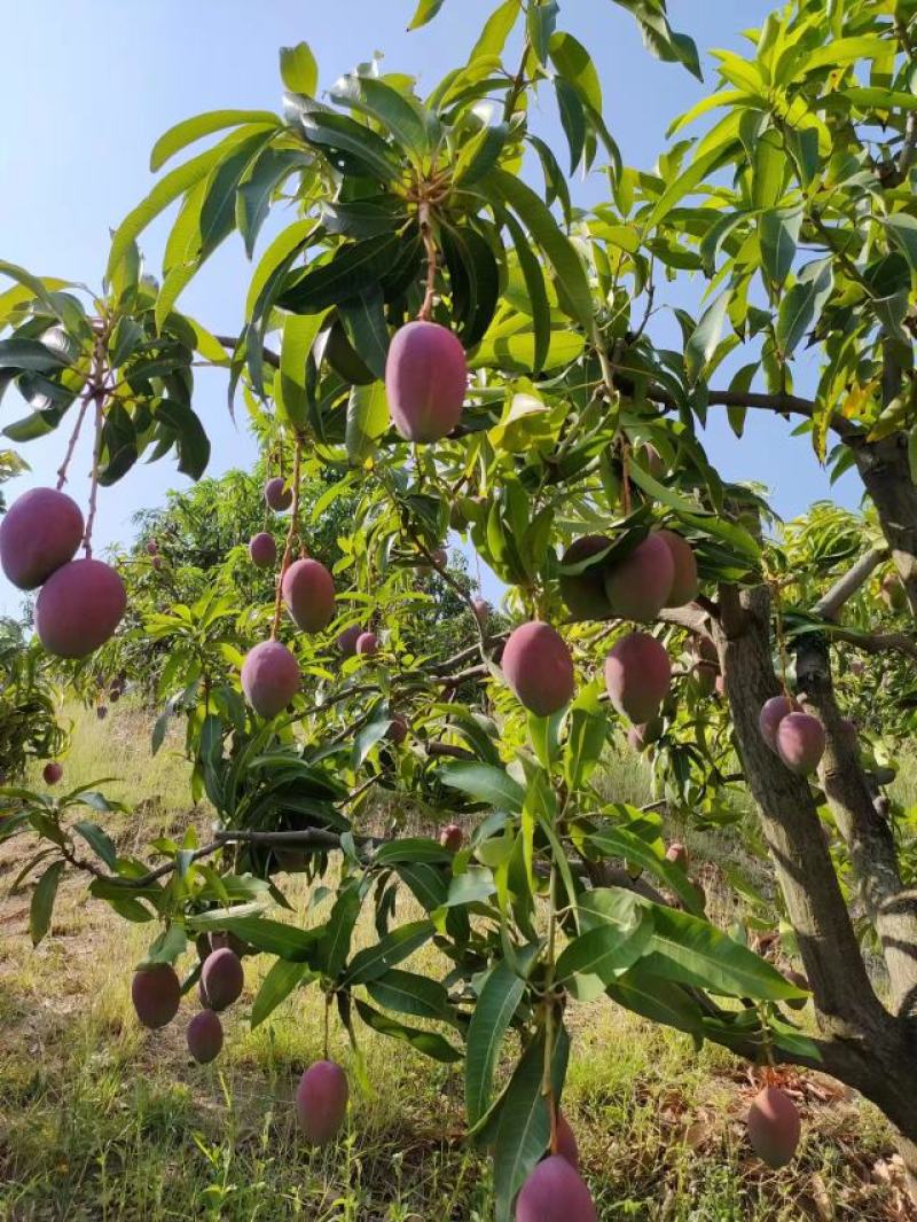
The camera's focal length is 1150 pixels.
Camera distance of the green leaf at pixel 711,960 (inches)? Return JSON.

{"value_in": 39.6}

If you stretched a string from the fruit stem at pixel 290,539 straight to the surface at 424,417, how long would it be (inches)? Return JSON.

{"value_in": 12.4}

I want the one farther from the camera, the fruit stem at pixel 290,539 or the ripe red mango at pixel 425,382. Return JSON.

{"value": "fruit stem"}

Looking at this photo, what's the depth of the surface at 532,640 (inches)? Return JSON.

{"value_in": 44.1}

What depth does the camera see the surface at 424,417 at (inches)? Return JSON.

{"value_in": 39.4}

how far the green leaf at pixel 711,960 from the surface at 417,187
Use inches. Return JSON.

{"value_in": 29.1}

